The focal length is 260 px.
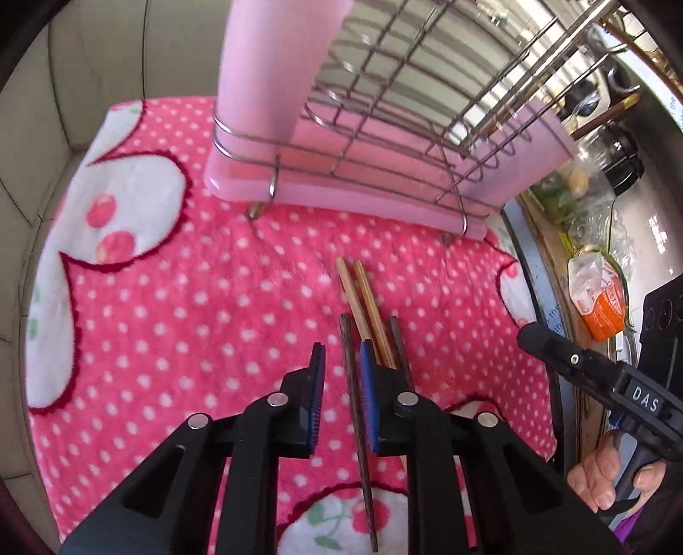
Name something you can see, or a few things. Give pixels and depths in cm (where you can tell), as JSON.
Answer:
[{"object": "wire dish rack", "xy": [384, 127]}, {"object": "pink dotted blanket", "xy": [192, 299], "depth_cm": 14.8}, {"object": "pink utensil holder", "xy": [273, 64], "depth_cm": 9.3}, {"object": "light chopsticks", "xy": [363, 290], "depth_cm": 19.2}]

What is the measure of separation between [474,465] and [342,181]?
18.2cm

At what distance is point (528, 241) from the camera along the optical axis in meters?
0.354

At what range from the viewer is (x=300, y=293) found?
0.178 meters

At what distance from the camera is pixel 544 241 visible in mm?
330

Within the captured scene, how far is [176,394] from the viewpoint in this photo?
122 mm

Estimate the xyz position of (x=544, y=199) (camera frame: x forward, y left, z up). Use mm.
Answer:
(346, -358, 145)

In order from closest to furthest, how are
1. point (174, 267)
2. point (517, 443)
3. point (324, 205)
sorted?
point (517, 443)
point (174, 267)
point (324, 205)

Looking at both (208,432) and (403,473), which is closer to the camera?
(208,432)

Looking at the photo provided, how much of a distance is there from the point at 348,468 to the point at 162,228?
0.690 feet

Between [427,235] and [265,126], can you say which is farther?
[427,235]

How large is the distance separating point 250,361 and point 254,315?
0.098ft

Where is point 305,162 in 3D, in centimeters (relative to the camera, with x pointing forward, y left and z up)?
(17.3, 2.6, 8.5)

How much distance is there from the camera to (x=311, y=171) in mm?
170

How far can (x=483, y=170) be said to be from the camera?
0.638 feet

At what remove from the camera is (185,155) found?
0.181m

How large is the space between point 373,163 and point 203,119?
175 millimetres

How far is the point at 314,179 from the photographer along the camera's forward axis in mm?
174
